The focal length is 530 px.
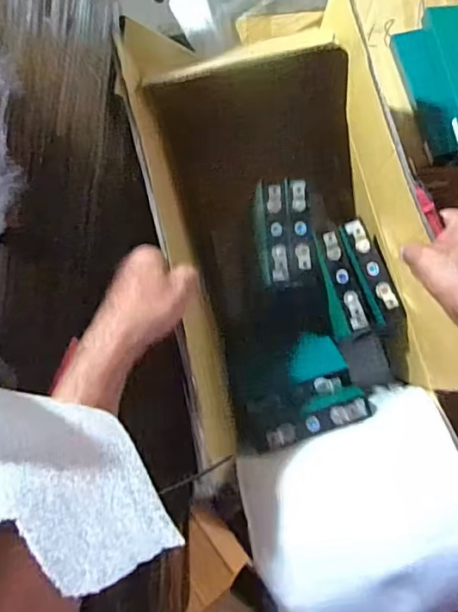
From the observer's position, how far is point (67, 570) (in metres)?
0.187

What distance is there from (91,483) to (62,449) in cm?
1.9

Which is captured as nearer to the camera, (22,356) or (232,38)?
(22,356)

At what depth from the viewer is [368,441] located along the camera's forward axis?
22.61 inches

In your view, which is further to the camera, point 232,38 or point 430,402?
point 232,38

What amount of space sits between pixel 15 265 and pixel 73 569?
48.0cm

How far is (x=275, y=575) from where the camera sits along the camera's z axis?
559 mm

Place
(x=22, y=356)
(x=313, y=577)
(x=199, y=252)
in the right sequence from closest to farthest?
1. (x=313, y=577)
2. (x=22, y=356)
3. (x=199, y=252)

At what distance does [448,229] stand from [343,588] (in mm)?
363

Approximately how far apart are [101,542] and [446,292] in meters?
0.351

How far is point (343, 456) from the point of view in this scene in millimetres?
575

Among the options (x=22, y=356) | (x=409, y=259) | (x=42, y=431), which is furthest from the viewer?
(x=22, y=356)

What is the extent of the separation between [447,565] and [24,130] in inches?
25.00

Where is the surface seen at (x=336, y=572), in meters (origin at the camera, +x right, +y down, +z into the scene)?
(0.108, 0.257, 0.550)

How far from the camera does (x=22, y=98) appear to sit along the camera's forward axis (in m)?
0.597

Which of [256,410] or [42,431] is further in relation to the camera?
[256,410]

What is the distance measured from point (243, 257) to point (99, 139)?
0.285 metres

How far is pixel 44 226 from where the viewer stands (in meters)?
0.661

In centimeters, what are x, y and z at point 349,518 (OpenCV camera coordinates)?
(12.4, 21.1, 55.9)

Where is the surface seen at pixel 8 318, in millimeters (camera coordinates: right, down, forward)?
(-230, 8, 597)

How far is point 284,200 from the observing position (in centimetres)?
64.4

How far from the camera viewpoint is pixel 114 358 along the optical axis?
0.425 m

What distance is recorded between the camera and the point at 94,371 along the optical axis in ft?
1.372
